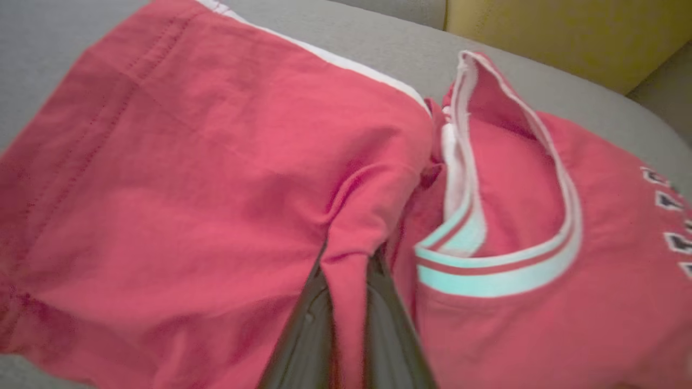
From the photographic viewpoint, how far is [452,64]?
10.51 inches

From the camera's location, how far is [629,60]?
35.6cm

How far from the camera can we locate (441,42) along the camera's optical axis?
11.49 inches

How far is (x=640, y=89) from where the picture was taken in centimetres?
39.4

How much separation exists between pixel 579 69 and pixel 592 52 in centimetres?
2.8

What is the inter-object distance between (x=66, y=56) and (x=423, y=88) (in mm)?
284

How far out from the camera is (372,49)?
0.25 metres

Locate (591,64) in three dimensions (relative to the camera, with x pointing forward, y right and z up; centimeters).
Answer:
(37.3, 36.0, 22.4)

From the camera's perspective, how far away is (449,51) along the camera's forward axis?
0.925 feet

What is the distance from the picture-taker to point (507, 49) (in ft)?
1.27

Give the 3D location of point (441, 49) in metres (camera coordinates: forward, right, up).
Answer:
(0.282, 0.102, 0.179)

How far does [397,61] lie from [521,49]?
26.6 centimetres

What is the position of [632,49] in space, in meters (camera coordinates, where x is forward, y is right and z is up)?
(0.344, 0.399, 0.233)

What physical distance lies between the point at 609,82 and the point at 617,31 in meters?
0.08

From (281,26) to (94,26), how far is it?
15.9 centimetres

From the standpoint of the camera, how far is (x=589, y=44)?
35.1 cm

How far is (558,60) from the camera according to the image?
378mm
